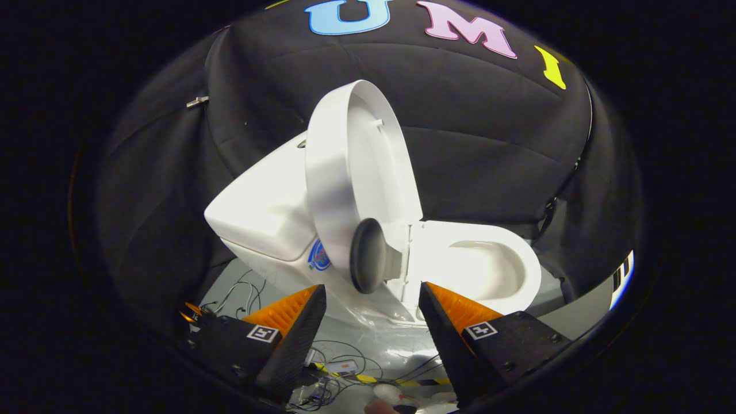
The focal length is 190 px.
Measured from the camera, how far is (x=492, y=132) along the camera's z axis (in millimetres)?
558

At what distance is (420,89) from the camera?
49.2 cm

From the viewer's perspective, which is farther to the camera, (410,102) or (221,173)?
(221,173)

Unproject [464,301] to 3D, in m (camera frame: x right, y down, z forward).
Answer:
(0.065, 0.075, 0.104)

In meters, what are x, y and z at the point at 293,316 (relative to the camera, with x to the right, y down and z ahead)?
(-0.051, 0.078, 0.090)

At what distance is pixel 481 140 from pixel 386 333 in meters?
0.883

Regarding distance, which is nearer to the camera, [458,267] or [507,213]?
[458,267]

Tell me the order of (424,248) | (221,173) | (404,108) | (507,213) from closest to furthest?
1. (424,248)
2. (404,108)
3. (221,173)
4. (507,213)

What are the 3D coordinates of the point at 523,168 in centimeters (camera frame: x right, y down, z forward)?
(71.1, -22.2, 63.5)

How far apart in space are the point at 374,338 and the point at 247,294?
2.196ft

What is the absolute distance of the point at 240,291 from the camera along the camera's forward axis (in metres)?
0.670

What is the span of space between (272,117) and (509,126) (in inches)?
38.90

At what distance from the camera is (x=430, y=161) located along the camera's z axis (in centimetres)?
71.4

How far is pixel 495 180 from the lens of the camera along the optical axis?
71.9cm

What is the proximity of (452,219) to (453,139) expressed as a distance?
1.651 feet

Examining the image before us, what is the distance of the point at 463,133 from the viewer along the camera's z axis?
59.6cm

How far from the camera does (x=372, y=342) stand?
0.444 m

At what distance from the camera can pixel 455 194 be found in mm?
813

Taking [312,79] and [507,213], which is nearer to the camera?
[312,79]

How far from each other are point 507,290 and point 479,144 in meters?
0.619

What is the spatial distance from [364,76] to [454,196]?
2.326 ft

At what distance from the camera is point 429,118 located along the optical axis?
577 millimetres

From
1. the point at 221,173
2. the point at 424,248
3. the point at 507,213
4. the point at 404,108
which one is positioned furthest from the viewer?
the point at 507,213
